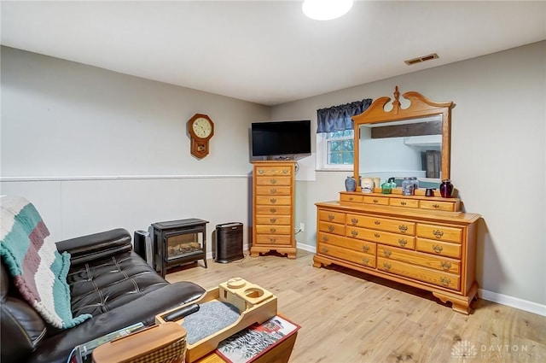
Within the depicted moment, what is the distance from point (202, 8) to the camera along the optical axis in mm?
1745

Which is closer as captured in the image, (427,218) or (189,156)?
(427,218)

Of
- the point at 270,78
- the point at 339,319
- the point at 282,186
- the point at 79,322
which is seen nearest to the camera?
the point at 79,322

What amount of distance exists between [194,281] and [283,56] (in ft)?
8.09

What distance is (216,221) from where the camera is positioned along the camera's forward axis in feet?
12.2

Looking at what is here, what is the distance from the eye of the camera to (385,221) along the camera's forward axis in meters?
2.66

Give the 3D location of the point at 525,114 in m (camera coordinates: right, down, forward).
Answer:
(2.14, -0.56, 2.25)

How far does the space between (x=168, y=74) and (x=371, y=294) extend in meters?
3.12

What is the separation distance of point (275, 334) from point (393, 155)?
2537 mm

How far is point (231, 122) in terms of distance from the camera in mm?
3896

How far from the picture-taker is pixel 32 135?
2436 millimetres

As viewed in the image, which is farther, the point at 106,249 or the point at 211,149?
the point at 211,149

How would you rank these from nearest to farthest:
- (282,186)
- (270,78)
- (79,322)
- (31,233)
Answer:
(79,322)
(31,233)
(270,78)
(282,186)

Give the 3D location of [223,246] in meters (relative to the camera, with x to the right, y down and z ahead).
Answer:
(-0.64, 0.84, 3.45)

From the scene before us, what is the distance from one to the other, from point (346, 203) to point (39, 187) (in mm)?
3130

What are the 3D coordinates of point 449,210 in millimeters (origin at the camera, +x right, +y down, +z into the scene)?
(1667, 275, 2508)

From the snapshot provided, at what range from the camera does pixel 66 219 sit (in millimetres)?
2584

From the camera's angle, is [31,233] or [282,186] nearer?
[31,233]

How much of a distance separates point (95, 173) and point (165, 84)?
1311 mm

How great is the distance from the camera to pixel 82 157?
8.86ft

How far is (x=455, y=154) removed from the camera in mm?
2611

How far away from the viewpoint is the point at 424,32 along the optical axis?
2043 mm

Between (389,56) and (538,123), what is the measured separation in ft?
4.38
